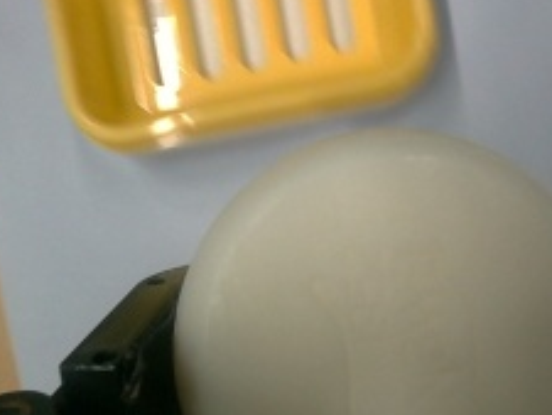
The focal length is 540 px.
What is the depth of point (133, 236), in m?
0.222
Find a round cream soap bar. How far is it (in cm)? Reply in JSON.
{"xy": [396, 352], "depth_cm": 7.0}
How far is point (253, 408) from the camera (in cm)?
7.2
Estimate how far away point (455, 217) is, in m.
0.071
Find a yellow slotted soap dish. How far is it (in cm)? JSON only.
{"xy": [236, 57], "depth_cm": 20.6}
